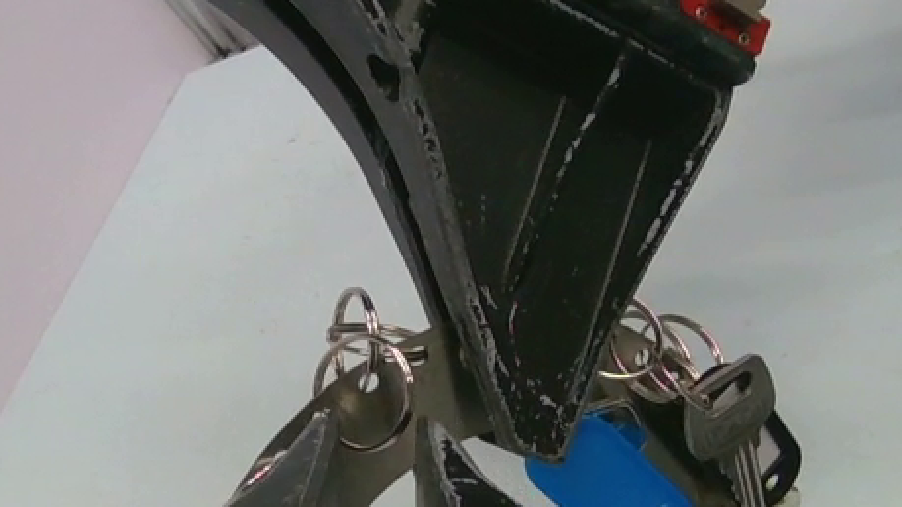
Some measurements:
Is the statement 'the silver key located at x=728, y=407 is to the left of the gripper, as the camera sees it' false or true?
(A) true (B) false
B
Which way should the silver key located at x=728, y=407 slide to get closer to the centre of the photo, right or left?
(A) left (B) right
A
